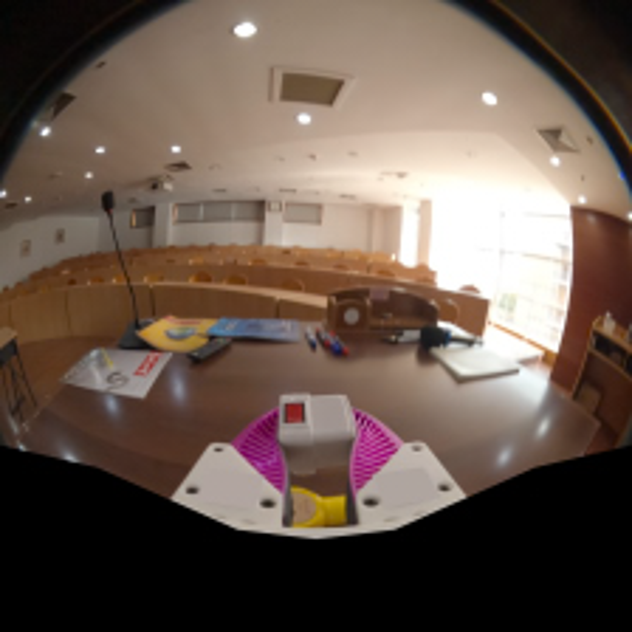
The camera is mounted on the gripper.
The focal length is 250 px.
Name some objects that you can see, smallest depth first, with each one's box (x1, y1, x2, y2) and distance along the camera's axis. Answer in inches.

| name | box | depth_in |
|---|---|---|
| white notebook | [432, 347, 519, 381] | 23.1 |
| black remote control | [186, 336, 231, 361] | 24.9 |
| yellow book | [138, 316, 217, 353] | 26.8 |
| black gooseneck microphone | [420, 324, 480, 350] | 27.8 |
| blue book | [209, 319, 302, 341] | 30.0 |
| wooden desk organizer | [327, 288, 437, 333] | 31.4 |
| wooden chair | [437, 299, 460, 324] | 84.3 |

